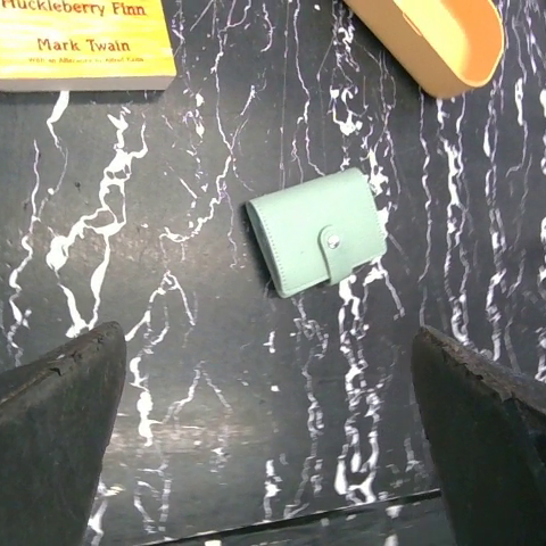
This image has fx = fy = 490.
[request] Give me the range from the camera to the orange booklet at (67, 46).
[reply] 292 mm
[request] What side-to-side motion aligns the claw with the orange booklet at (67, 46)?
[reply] 122 mm to the left
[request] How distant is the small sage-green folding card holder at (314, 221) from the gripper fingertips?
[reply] 233 mm
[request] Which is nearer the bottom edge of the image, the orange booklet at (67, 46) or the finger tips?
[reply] the finger tips
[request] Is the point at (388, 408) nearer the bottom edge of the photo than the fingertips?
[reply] yes
